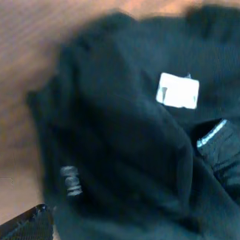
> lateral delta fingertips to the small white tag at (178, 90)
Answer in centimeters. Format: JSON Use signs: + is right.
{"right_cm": 1.7}
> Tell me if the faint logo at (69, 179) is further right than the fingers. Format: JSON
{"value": false}
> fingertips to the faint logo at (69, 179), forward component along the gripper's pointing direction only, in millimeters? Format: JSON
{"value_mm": 56}
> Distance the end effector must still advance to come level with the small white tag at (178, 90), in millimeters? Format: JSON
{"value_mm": 109}
